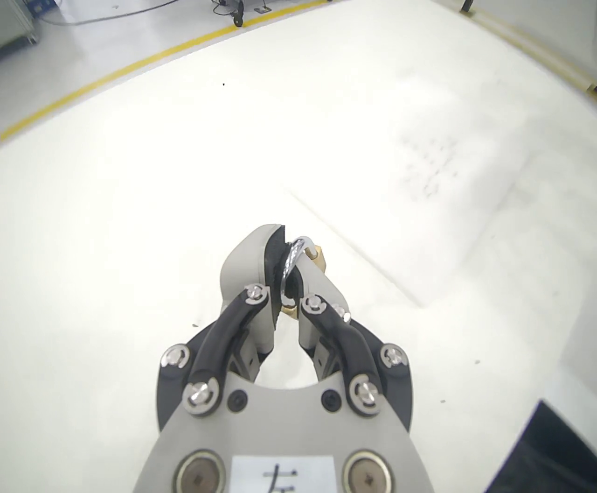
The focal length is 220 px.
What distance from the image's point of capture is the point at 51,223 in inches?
8.07

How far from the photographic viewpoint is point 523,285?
0.713 feet

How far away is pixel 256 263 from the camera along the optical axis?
0.325ft

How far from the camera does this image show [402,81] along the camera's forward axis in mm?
315

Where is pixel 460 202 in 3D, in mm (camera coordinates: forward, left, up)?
(244, -192, 50)

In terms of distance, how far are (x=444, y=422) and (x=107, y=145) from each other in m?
0.43

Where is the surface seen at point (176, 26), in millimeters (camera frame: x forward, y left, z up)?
(1562, 869, 1678)

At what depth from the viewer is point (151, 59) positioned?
1.40 meters

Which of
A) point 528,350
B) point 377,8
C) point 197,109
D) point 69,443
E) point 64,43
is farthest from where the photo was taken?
point 64,43

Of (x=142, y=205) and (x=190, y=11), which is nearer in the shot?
(x=142, y=205)

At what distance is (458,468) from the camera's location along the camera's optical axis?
0.16m

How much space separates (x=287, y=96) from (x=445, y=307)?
30.7cm

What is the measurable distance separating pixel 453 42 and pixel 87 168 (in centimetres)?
62.3

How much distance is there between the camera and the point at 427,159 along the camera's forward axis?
26.2 cm

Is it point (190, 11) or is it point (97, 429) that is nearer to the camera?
point (97, 429)

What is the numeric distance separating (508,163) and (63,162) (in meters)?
0.54

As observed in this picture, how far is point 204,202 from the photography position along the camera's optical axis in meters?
0.22

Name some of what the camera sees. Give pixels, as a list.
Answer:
- brass padlock (321, 262)
